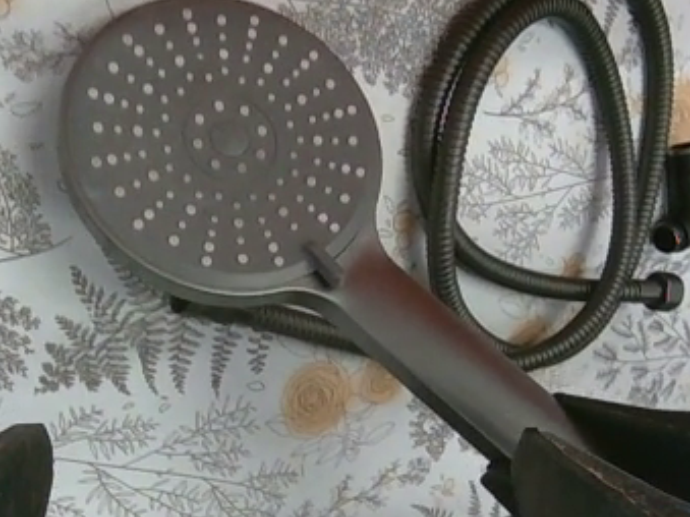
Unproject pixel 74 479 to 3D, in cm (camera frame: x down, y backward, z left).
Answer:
(9.5, -33.0, 11.7)

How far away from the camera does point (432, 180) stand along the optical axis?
15.52 inches

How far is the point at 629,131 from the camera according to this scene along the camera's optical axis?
0.464 meters

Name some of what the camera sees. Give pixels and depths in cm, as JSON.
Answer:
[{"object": "hose", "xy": [634, 98], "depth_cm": 48.5}, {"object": "end nuts", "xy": [666, 288], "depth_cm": 48.5}]

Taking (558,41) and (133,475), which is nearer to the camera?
(133,475)

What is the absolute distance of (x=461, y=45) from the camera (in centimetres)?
39.2

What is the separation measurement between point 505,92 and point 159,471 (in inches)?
10.15

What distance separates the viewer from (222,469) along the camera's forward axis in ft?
1.218

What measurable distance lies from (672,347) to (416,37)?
0.301 m

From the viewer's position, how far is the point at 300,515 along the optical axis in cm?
40.2

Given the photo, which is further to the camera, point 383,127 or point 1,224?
point 383,127

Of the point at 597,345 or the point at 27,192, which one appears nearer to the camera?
the point at 27,192

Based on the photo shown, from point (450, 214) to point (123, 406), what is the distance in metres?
0.177

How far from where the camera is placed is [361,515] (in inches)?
16.74

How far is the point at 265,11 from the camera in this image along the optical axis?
1.002 ft

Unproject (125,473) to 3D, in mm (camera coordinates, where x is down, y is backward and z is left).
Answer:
(96, -343, 98)

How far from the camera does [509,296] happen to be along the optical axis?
0.458 metres

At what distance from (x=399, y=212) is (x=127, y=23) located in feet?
0.549
